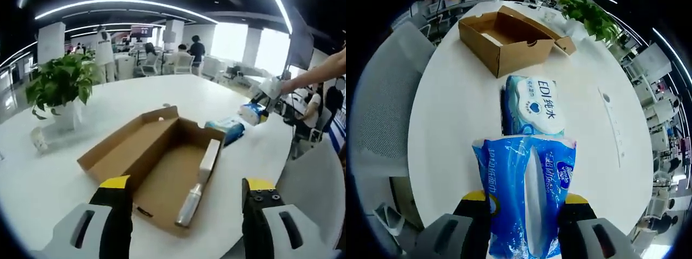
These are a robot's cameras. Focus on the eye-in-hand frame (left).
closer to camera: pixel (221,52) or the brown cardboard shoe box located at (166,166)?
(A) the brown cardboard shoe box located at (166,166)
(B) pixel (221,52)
A
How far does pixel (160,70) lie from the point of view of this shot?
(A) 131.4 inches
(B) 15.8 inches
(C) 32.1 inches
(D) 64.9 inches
A
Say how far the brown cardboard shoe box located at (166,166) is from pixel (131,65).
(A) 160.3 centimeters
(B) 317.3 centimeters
B
